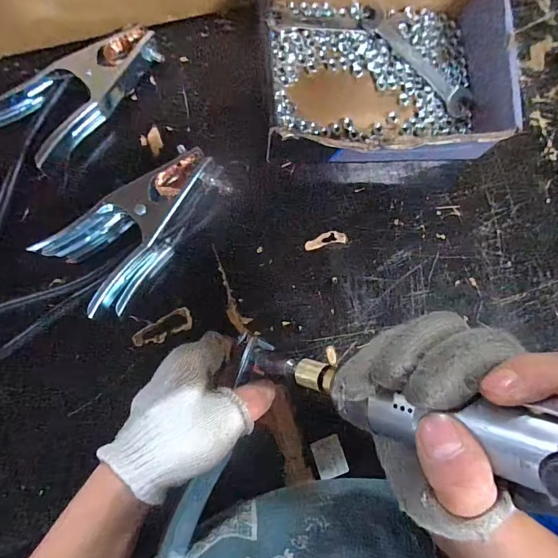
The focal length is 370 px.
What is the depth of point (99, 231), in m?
0.314
